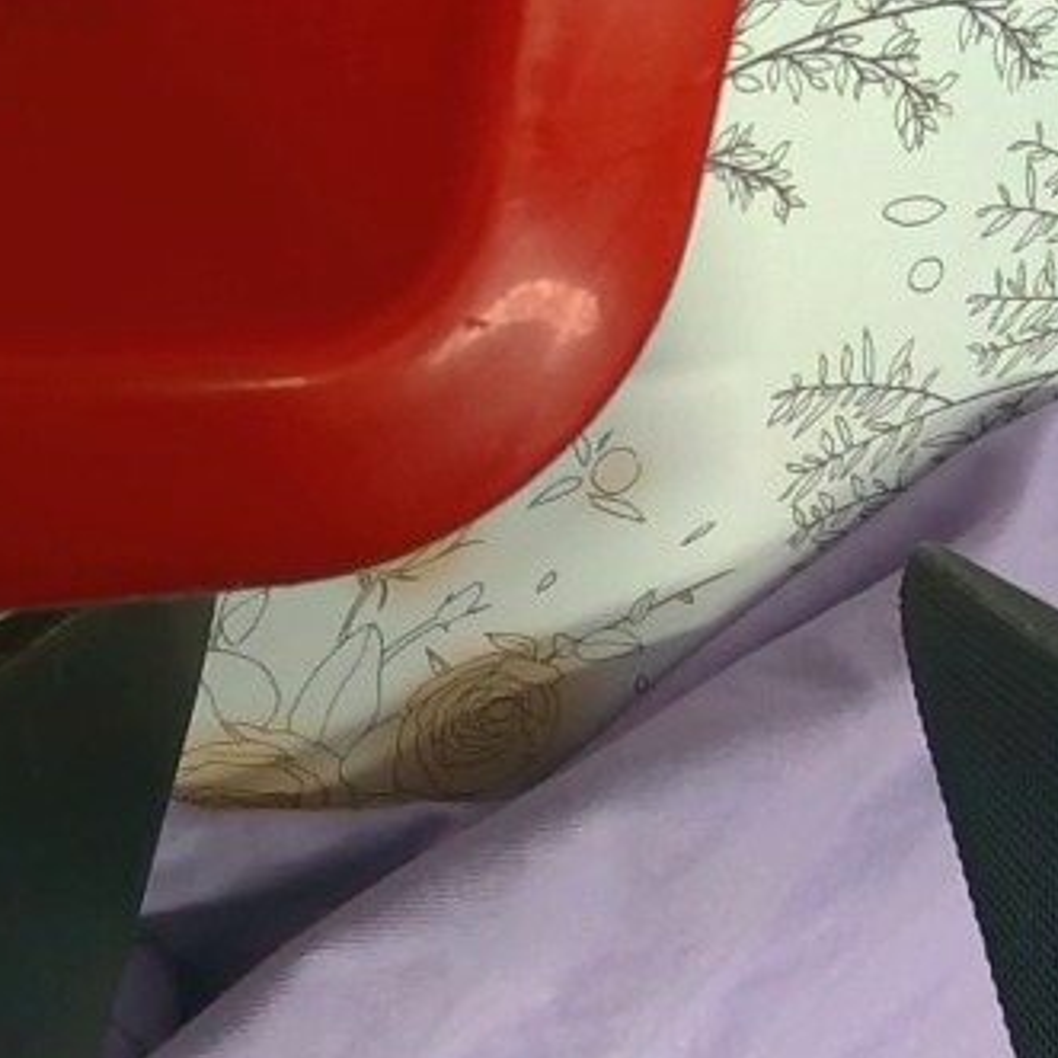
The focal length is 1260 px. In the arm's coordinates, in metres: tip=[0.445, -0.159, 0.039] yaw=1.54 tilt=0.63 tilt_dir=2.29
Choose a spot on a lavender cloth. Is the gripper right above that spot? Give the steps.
Lavender cloth: at (698, 954)
Where the gripper would land: (476, 492)
Error right in the picture ≈ 0.034 m
Error up in the picture ≈ -0.095 m
Picture right, in the arm's axes = (cos(yaw), sin(yaw)) = (cos(1.54), sin(1.54)) = (0.031, 1.000)
Picture up, in the arm's axes = (-sin(yaw), cos(yaw)) = (-1.000, 0.031)
Move = error right × picture right + error up × picture up = 0.034 × (0.031, 1.000) + (-0.095) × (-1.000, 0.031) = (0.096, 0.031) m
Target = tip + move = (0.445, -0.159) + (0.096, 0.031) = (0.541, -0.128) m
Length of the move = √(0.096² + 0.031²) = 0.101 m
Lined up (within 0.02 m)? 0.101 ≥ 0.02, so no
